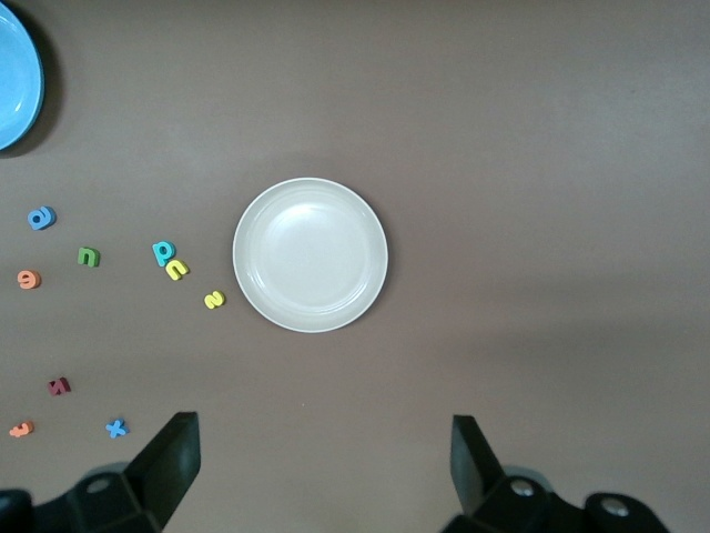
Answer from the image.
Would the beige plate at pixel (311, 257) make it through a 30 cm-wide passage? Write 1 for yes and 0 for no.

1

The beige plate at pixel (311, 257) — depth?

56.7 cm

